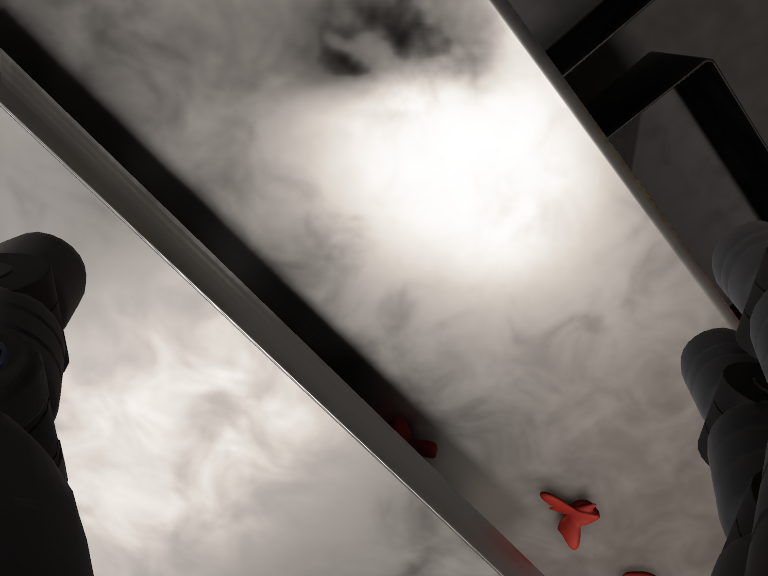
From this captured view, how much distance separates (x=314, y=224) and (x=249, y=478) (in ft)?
0.614

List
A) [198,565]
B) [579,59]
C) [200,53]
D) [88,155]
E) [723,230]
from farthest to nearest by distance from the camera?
[723,230]
[579,59]
[198,565]
[200,53]
[88,155]

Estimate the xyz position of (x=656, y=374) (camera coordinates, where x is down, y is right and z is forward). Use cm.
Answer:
(6.7, 21.0, 45.1)

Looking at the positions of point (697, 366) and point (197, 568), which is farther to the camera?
point (197, 568)

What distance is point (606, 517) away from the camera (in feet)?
1.683

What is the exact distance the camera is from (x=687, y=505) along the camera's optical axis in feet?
1.662

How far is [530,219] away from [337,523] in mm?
260

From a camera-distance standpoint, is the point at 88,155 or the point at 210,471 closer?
the point at 88,155

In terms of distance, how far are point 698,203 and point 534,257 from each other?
2.415ft

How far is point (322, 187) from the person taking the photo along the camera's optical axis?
392 mm

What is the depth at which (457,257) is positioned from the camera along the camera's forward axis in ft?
1.352

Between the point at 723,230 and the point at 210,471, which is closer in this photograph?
the point at 210,471

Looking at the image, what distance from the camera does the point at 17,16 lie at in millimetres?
350

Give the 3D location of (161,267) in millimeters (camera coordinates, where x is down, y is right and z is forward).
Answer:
(-13, -137, 360)

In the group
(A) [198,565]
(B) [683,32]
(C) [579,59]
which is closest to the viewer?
(A) [198,565]

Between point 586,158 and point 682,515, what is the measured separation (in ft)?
1.103

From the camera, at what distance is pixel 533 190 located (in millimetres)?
392

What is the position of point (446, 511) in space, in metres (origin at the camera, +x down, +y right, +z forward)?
(0.145, 0.041, 0.381)

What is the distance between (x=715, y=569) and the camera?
9.5 centimetres

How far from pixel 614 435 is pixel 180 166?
0.389 metres

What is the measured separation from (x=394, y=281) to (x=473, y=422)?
140 millimetres

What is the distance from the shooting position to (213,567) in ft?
1.490

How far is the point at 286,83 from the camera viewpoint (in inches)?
14.35
